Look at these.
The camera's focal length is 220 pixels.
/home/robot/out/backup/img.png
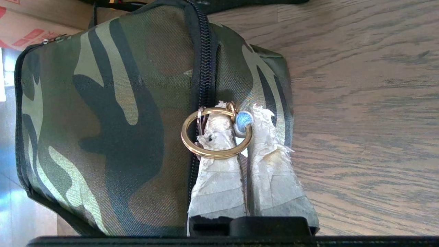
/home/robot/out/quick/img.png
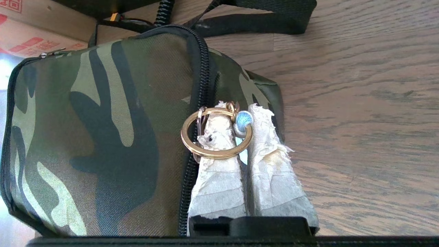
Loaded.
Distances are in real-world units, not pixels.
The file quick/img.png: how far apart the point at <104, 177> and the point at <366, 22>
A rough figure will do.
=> Roughly 29 cm.
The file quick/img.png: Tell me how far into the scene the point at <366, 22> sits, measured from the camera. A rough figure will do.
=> Roughly 23 cm.
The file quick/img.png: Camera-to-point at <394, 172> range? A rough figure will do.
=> Approximately 21 cm.
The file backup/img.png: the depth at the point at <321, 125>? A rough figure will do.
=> 25 cm from the camera.
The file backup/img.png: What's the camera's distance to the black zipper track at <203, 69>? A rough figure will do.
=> Maybe 14 cm.
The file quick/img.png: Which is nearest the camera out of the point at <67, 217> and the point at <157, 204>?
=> The point at <157, 204> is nearer.
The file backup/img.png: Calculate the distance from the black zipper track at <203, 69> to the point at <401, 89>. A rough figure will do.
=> Close to 19 cm.
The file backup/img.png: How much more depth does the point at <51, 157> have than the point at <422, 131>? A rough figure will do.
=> by 5 cm
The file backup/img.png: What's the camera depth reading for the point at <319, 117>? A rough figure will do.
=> Maybe 25 cm.
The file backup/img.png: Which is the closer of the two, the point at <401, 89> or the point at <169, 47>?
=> The point at <169, 47> is nearer the lens.
